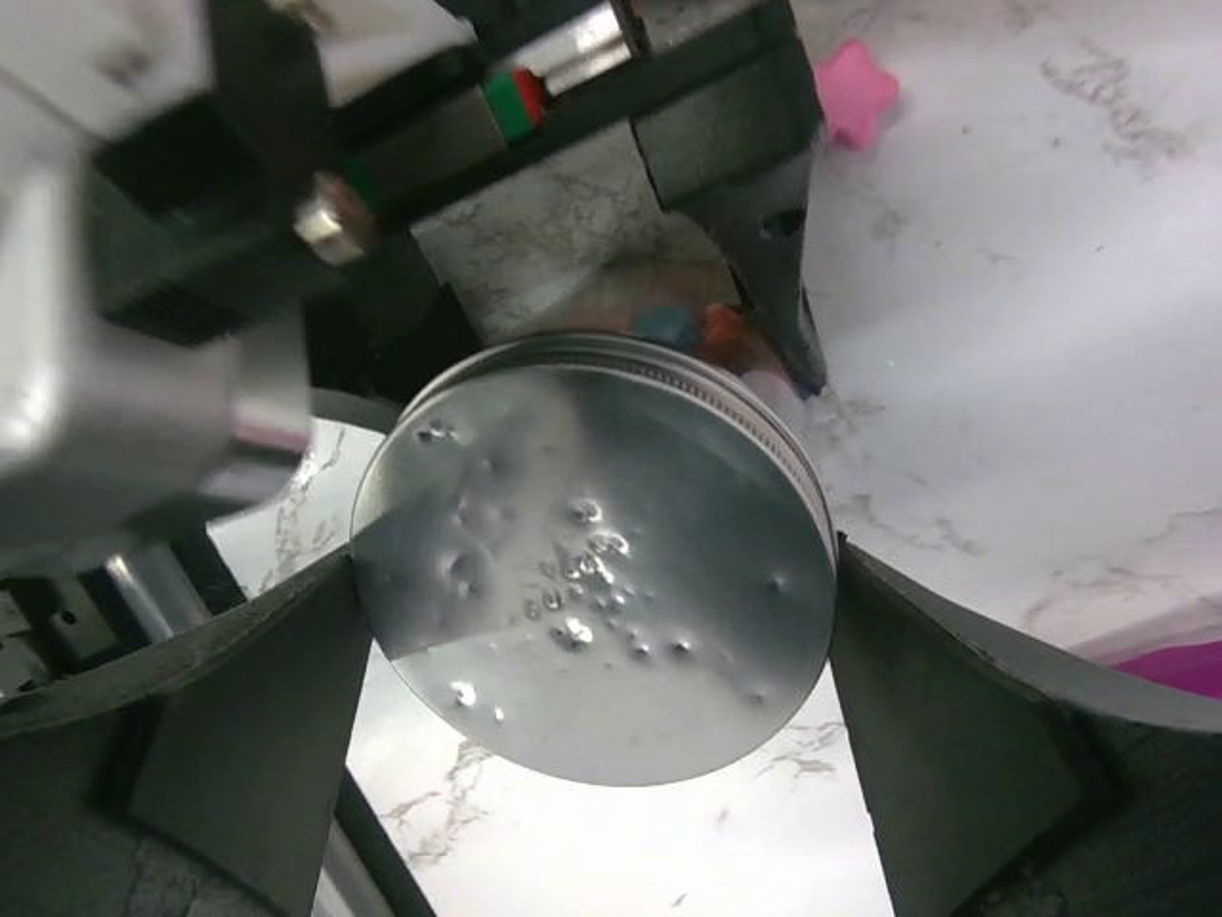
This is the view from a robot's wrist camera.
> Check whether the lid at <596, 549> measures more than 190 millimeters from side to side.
no
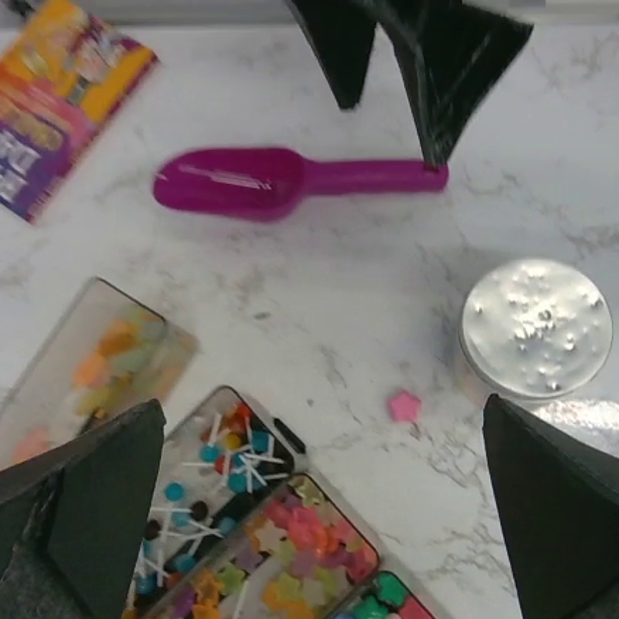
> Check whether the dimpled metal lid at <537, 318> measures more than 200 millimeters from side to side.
no
